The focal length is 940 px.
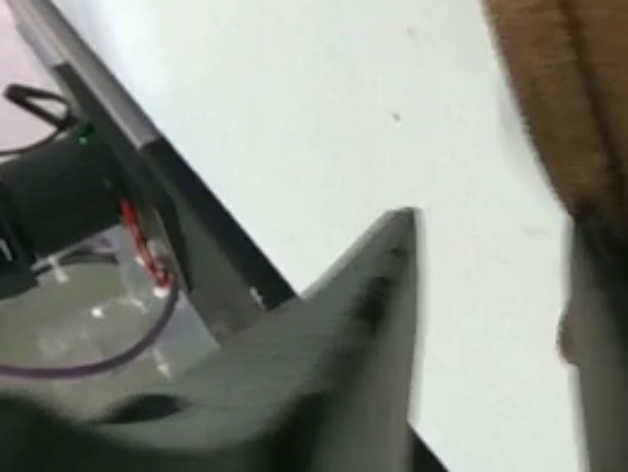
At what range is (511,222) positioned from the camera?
0.176m

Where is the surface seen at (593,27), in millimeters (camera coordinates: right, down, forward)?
(36, -27, 118)

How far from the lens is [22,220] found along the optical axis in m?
0.574

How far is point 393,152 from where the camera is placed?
0.214m

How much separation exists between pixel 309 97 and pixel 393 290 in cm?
14.9

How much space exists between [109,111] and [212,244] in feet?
0.455

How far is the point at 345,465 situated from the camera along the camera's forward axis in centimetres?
7.3

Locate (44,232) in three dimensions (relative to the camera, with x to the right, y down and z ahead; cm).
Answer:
(-15.0, -0.4, 57.9)

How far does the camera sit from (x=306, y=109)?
257 mm

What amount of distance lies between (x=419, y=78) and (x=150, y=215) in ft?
1.250

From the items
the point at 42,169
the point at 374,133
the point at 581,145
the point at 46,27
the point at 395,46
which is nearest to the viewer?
the point at 581,145

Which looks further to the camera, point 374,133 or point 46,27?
point 46,27

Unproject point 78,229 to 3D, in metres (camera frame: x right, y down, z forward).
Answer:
(-0.134, -0.006, 0.589)

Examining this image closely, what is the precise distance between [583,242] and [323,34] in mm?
115

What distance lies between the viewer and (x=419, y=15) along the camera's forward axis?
0.172 m

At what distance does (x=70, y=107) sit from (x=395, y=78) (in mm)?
471

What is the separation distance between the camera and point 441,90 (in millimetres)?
177

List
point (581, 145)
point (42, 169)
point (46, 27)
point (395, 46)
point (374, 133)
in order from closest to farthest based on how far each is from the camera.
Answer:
1. point (581, 145)
2. point (395, 46)
3. point (374, 133)
4. point (42, 169)
5. point (46, 27)

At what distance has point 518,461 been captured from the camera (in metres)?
0.234

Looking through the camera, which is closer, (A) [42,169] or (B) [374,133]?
(B) [374,133]

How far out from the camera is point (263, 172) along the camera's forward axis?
1.077ft

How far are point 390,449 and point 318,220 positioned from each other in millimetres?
203
